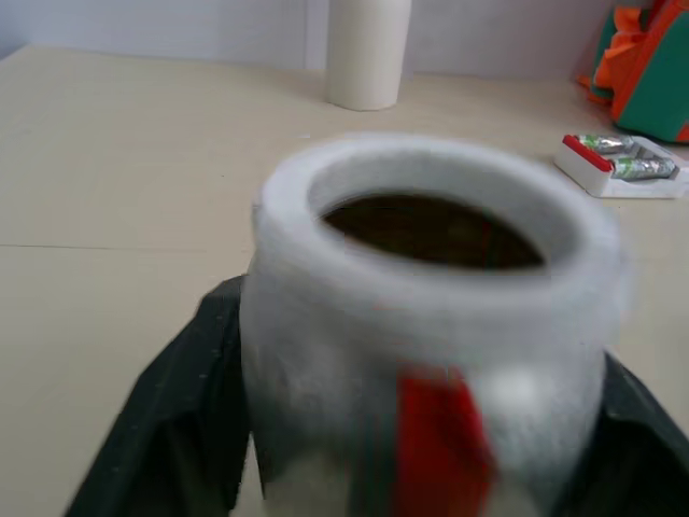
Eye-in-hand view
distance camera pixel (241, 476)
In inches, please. 2.8
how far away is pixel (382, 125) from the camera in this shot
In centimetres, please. 36.8
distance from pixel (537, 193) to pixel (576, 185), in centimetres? 28.8
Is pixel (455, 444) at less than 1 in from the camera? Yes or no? No.
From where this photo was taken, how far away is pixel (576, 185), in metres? 0.309
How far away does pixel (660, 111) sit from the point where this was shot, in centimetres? 38.4
